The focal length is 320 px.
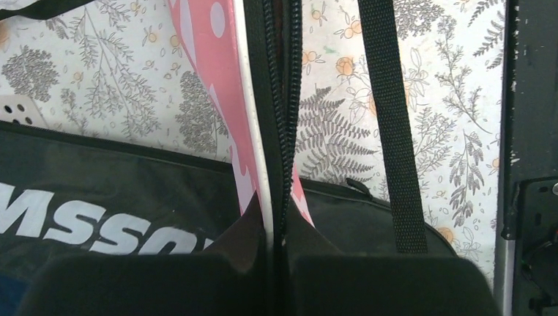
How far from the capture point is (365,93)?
12.80 inches

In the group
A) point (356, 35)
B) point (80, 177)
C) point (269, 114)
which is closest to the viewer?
point (269, 114)

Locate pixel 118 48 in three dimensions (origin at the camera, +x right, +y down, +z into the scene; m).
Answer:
(-0.169, -0.116, 0.329)

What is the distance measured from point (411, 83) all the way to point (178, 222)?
0.27m

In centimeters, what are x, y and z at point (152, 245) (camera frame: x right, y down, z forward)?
(-12.1, 8.4, 30.1)

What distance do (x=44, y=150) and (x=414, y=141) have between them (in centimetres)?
35.8

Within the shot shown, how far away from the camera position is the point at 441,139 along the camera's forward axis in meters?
0.33

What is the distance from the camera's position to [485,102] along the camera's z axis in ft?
1.05

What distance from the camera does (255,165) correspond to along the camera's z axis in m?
0.10

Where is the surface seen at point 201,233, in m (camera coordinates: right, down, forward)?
(-0.075, 0.073, 0.305)

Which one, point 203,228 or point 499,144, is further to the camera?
point 499,144

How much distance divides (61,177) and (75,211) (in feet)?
0.11

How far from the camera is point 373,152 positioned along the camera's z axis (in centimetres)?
34.1

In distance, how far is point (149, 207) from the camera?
29.8cm

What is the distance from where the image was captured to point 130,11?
0.32 meters

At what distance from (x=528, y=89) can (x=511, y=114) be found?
2.8cm

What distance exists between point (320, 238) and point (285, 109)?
4.2 cm

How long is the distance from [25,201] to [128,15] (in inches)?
7.97

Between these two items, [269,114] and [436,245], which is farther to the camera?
[436,245]

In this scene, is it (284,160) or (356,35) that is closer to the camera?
(284,160)

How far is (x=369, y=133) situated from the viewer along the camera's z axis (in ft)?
1.10

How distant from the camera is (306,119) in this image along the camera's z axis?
335 mm

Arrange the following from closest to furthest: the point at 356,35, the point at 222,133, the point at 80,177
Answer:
the point at 80,177 < the point at 356,35 < the point at 222,133
